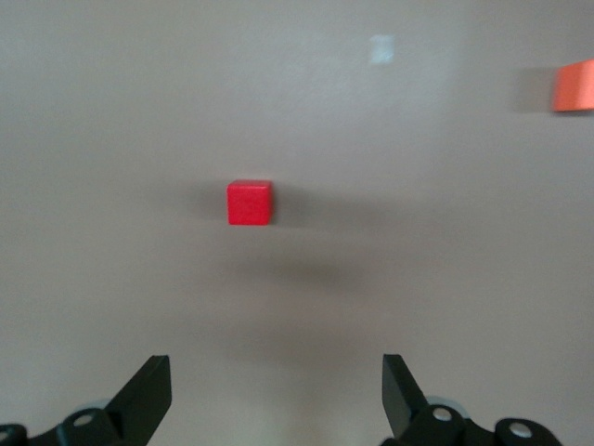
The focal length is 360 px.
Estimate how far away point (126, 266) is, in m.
0.51
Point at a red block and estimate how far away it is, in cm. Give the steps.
Pixel: (248, 195)
Edge pixels: (227, 203), (271, 203)
Size in the image = 271 - 227 = 44 px
True size ~ 5.2 cm
Distance from the camera = focal length * true size / size in the image = 360 * 5.2 / 44 = 42.5 cm
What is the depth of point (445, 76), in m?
0.42
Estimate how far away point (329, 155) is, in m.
0.46
